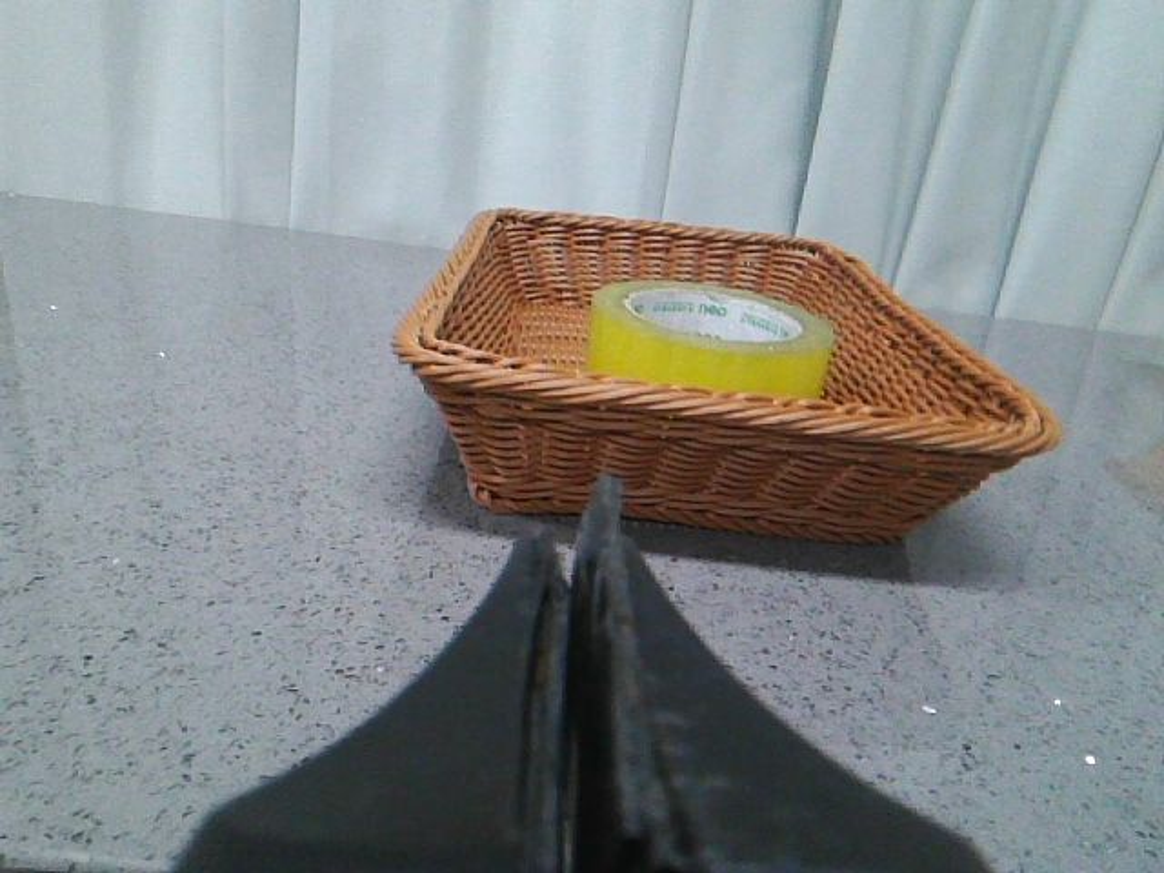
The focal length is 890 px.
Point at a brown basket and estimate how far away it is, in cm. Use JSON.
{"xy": [728, 464], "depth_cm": 31.4}
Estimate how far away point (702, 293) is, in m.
0.445
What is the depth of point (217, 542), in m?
0.301
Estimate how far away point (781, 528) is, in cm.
34.5
